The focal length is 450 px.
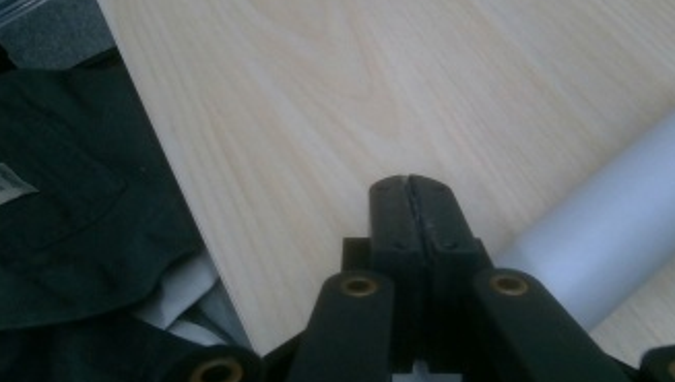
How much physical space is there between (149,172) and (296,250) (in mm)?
150

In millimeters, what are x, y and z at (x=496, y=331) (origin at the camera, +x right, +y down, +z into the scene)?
(22, 19, 60)

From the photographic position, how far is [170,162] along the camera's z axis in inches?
5.82

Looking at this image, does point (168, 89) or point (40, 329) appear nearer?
point (168, 89)

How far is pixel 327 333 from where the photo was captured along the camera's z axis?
61 millimetres

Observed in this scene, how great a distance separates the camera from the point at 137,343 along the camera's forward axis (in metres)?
0.202

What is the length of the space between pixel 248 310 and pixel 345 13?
10.2 cm

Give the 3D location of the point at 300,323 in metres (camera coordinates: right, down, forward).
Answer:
(-0.010, 0.035, 0.122)

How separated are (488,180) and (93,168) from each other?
21.7 centimetres

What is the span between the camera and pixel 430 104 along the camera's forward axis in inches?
5.33

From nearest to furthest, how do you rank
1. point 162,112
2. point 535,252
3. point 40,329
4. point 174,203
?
point 535,252
point 162,112
point 40,329
point 174,203

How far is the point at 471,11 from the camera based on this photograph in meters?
0.143

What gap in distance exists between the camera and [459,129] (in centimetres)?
13.1

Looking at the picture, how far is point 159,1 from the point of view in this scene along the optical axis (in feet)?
0.564

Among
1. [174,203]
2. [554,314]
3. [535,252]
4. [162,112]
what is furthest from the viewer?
[174,203]

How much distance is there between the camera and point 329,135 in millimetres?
139

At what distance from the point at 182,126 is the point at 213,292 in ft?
0.308

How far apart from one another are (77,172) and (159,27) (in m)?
0.125

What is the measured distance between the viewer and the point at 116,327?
0.203 m

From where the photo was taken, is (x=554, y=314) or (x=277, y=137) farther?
(x=277, y=137)

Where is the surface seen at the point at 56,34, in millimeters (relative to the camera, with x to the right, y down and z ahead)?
(-695, -391, 1143)

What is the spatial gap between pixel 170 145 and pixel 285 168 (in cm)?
4.1

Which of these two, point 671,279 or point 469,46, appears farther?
point 469,46
